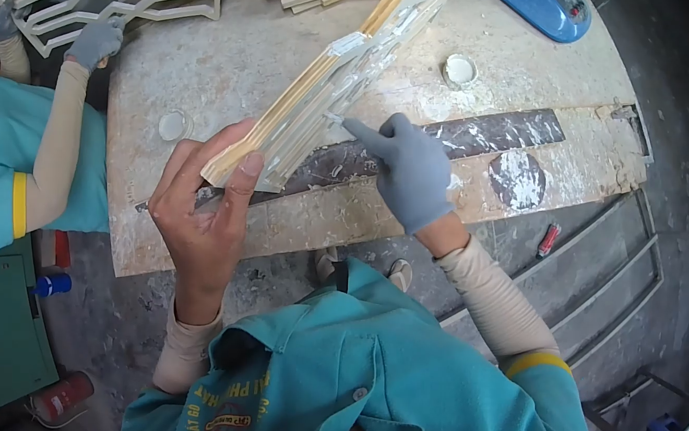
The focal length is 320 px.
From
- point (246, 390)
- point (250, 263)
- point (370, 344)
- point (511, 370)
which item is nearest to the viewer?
point (246, 390)

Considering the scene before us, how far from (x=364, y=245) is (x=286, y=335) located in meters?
1.135

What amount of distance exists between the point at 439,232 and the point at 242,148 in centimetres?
21.9

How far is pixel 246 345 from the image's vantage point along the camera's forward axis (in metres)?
0.232

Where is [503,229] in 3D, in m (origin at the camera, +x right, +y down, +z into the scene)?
(0.745, 0.058, 1.367)

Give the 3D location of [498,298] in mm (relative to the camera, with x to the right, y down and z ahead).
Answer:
(177, 92, 328)

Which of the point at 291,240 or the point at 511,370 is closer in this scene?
the point at 511,370

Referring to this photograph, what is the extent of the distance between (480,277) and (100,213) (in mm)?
769

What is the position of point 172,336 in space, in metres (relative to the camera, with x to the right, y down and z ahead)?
(-0.161, 0.112, 0.254)

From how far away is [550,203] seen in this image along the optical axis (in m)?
0.499

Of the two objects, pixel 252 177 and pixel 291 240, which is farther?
pixel 291 240

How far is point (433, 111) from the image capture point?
53.2 centimetres

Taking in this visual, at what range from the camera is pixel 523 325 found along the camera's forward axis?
323 millimetres

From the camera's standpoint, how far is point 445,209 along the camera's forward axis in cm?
34.3

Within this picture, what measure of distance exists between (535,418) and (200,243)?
0.304 m

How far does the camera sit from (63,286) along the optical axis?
1.337 meters

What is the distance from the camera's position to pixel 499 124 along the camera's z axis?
526 millimetres

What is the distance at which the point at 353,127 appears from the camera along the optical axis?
371mm

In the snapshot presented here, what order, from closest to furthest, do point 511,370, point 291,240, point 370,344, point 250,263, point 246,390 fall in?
point 246,390, point 370,344, point 511,370, point 291,240, point 250,263

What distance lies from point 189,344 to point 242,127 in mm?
192

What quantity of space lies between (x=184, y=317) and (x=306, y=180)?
334 mm

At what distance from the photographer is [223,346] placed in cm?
23.7
